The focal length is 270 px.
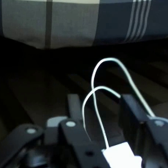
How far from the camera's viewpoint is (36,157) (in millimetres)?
115

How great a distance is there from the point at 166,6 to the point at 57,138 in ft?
1.47

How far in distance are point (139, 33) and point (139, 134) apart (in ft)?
1.28

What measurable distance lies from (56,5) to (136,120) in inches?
12.63

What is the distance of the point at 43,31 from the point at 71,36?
48mm

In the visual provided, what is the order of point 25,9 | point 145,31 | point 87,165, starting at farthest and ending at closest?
point 145,31 → point 25,9 → point 87,165

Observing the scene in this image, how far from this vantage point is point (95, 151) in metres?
0.10

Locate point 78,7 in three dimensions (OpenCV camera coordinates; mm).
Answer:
(-10, -122, 429)

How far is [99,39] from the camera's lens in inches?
18.56

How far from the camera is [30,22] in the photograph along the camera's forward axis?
43.0 cm

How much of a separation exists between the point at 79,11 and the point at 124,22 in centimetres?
8.8

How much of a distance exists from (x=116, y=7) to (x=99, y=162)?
0.39 metres

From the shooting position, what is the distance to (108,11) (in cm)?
44.9

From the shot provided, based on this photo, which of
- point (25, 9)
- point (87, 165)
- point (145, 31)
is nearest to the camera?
point (87, 165)

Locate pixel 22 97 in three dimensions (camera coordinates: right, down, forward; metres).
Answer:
(-0.101, 0.022, 0.428)

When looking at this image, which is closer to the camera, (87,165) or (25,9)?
(87,165)

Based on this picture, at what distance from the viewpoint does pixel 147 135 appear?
12.8 cm

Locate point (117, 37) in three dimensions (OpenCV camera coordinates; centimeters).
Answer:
(5.8, -8.3, 48.4)

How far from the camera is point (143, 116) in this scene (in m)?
0.14

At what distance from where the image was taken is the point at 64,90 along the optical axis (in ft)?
1.48

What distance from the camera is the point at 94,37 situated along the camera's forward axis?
463mm
